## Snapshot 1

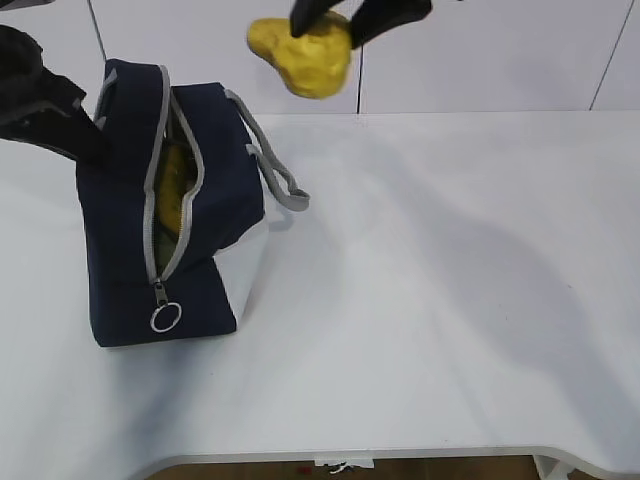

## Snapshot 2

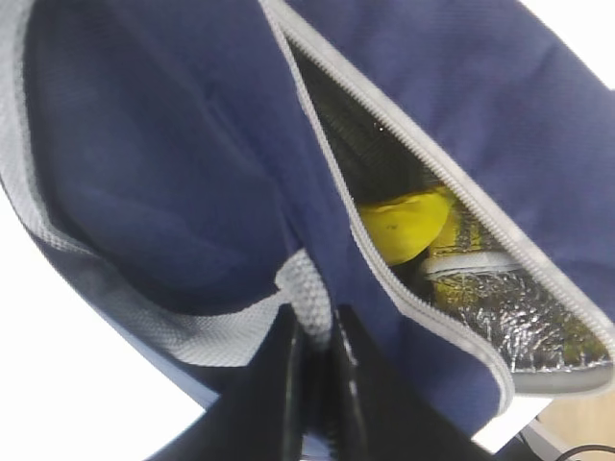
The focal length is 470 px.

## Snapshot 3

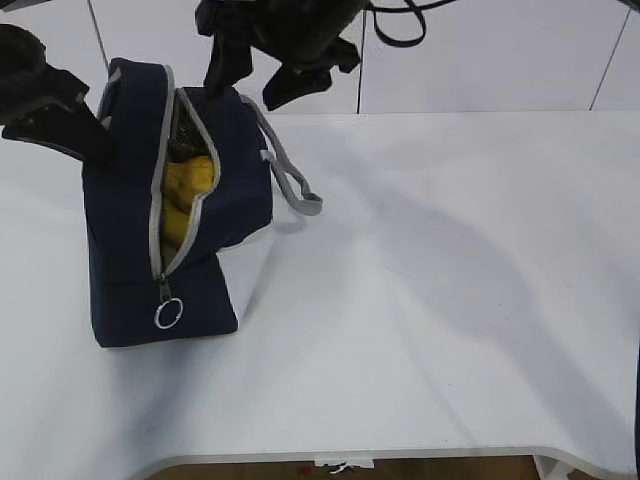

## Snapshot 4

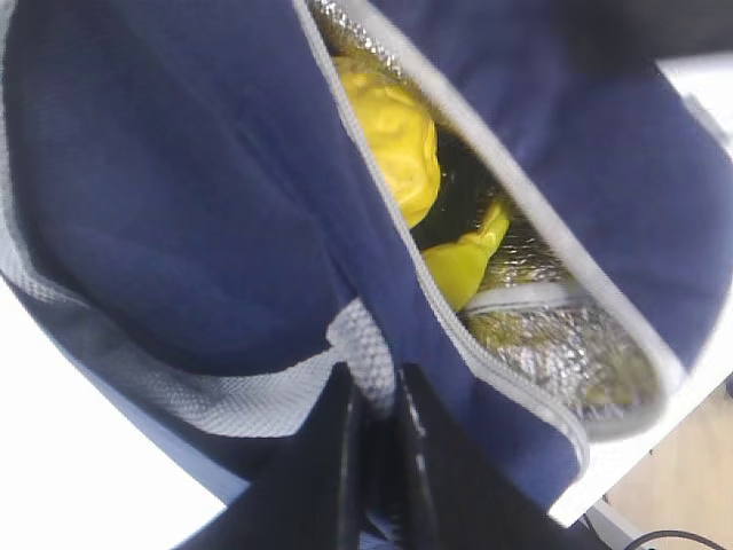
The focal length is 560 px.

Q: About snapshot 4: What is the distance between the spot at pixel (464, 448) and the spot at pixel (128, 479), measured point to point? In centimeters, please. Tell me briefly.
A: Estimated: 23.1cm.
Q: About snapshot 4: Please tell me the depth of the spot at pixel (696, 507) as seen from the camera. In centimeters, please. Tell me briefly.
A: Around 124.4cm.
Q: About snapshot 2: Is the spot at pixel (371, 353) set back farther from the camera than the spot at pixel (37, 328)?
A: No
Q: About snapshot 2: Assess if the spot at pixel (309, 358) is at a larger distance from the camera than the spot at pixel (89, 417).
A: No
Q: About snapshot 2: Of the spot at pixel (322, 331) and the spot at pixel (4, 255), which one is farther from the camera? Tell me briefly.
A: The spot at pixel (4, 255), by depth.
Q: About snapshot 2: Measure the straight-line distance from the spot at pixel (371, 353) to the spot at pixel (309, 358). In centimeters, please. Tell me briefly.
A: Approximately 1.9cm.
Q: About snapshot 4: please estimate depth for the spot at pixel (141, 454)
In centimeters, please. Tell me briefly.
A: Depth: 26.6cm.
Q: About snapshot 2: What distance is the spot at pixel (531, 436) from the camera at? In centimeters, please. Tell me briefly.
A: Around 78.9cm.
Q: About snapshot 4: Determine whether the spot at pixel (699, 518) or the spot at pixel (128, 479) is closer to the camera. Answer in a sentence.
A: Pretty sure it's the spot at pixel (128, 479).
